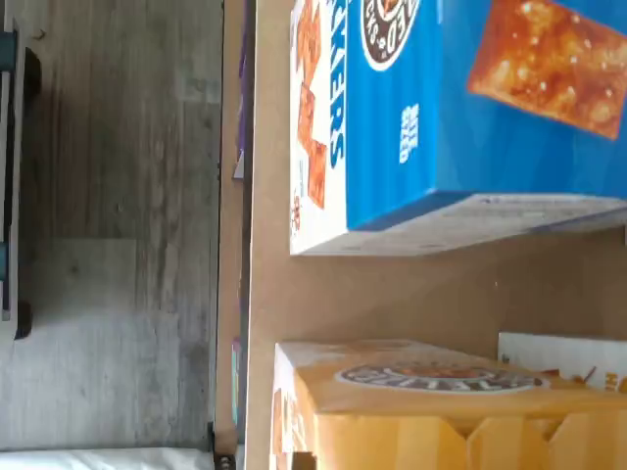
- pixel (x=599, y=39) z-depth: 0.126 m
- viewer distance to pixel (x=31, y=219): 0.973 m
- pixel (x=31, y=219) → pixel (x=104, y=48) length: 0.317 m
- pixel (x=104, y=48) observed depth: 1.024 m
- viewer distance to pixel (x=222, y=296): 0.957 m
- depth of pixel (x=24, y=369): 0.948 m
